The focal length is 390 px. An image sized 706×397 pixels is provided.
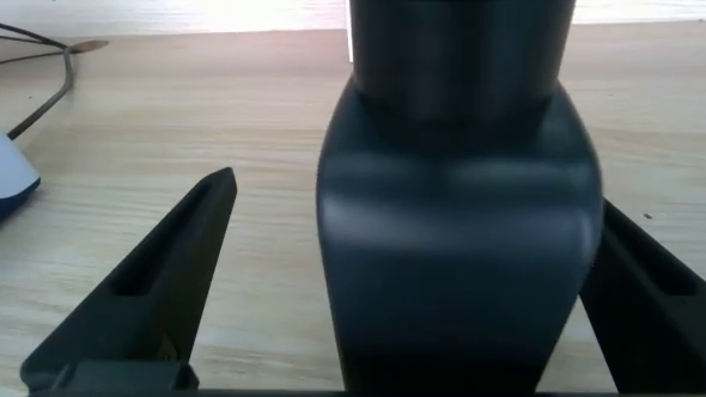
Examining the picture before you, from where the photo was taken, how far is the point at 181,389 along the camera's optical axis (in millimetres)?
61

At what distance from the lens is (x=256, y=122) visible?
28.9 cm

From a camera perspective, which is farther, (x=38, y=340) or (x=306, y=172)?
(x=306, y=172)

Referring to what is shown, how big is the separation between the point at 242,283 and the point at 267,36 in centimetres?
35.0

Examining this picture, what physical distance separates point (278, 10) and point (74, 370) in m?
0.451

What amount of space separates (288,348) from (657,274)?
0.118 metres

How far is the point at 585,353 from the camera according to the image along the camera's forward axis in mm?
137

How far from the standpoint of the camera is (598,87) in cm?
28.3

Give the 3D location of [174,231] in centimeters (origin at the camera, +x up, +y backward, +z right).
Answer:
(-0.8, -9.5, -4.2)

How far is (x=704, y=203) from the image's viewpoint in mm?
188

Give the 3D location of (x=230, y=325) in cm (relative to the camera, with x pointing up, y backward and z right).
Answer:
(-5.1, -15.8, -4.9)

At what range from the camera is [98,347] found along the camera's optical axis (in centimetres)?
6.6

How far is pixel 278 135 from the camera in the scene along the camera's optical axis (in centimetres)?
27.2

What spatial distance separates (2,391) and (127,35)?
1.532 ft

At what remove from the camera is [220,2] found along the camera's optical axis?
44.9 cm

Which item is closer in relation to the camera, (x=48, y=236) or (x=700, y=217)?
(x=700, y=217)

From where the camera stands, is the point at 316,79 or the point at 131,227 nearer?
the point at 131,227

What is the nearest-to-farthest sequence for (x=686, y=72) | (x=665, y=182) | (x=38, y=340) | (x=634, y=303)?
(x=634, y=303)
(x=38, y=340)
(x=665, y=182)
(x=686, y=72)

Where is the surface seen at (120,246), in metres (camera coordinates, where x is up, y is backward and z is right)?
(-0.024, -0.199, -0.116)

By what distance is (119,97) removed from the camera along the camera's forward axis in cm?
35.5

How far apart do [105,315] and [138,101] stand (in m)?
0.322

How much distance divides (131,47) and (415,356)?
53.3 centimetres

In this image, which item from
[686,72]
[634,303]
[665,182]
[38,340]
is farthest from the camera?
[686,72]
